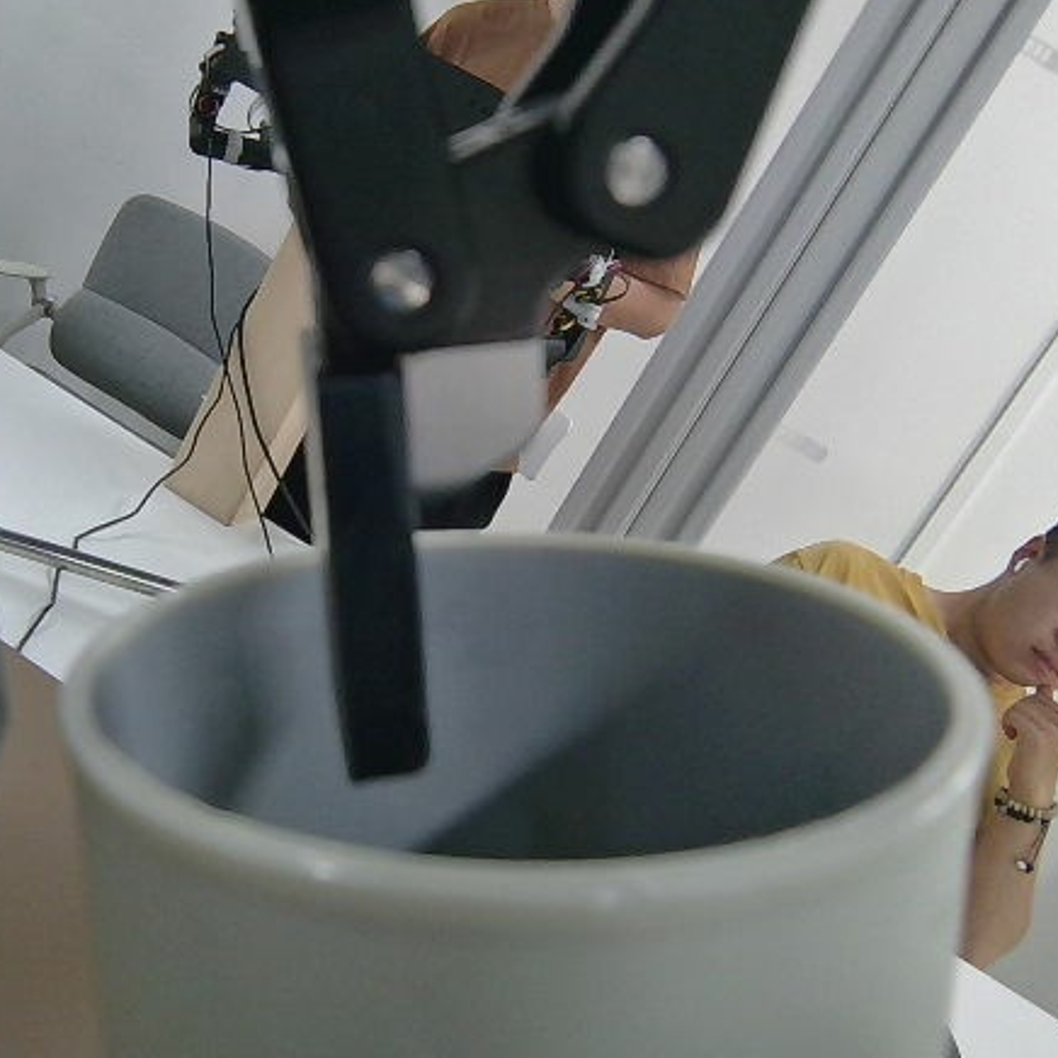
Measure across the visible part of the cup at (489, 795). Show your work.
Actual size ~ 8.2 cm
Edge pixels: (81, 795), (976, 795)
Apparent size = 976 - 81 = 895 px
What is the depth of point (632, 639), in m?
0.155
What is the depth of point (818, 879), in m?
0.088
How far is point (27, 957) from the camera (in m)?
0.445
